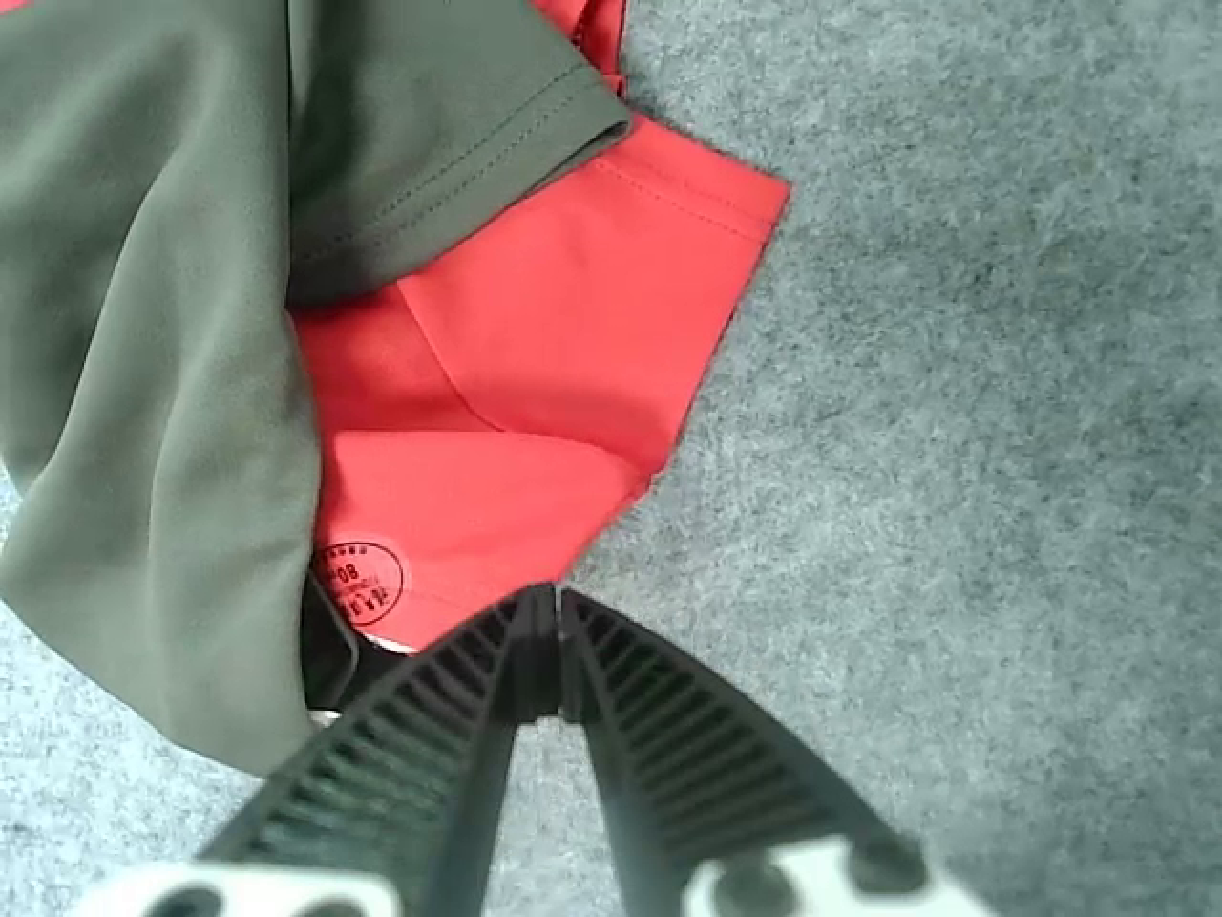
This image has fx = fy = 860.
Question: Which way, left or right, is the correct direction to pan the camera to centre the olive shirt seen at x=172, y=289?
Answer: left

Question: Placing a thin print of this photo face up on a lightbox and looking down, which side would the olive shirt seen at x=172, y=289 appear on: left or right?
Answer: left

